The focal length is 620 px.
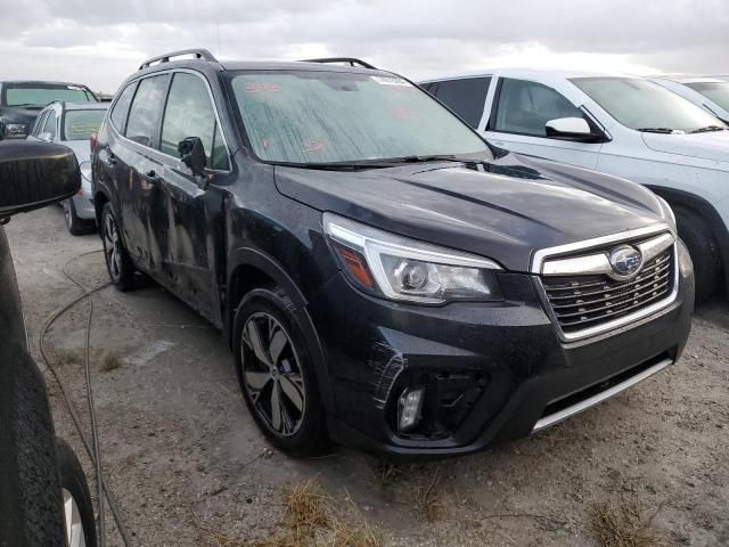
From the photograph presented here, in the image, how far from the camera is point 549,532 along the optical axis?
7.48 feet

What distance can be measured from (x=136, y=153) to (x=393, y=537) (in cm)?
298

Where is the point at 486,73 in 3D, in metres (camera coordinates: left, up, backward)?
(-1.14, 1.86, -5.77)

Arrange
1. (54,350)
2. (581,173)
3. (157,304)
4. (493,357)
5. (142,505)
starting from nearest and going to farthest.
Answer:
(493,357) → (142,505) → (581,173) → (54,350) → (157,304)

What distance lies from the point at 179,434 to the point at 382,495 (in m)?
1.06

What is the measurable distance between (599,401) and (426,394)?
2.47ft

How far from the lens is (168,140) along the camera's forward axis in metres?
3.64

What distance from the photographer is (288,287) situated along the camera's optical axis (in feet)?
7.80

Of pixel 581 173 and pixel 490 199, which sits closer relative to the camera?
pixel 490 199

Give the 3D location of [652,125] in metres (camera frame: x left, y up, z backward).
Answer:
(-2.21, 1.14, -4.77)

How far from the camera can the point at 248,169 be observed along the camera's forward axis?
276 centimetres

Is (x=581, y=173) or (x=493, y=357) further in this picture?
(x=581, y=173)

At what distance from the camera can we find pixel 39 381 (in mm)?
1312

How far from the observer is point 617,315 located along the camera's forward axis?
234 cm

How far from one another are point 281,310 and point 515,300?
906 millimetres

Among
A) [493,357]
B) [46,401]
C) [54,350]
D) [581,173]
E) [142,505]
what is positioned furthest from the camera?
[54,350]

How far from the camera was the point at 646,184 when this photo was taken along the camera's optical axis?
446 cm

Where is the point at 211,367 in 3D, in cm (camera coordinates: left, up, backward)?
(90, -55, -363)

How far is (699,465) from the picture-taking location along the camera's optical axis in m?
2.66

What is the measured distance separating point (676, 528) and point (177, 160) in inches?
115

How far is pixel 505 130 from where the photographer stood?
5547 millimetres

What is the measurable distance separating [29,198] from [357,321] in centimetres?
110

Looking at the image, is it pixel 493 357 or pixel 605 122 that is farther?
pixel 605 122
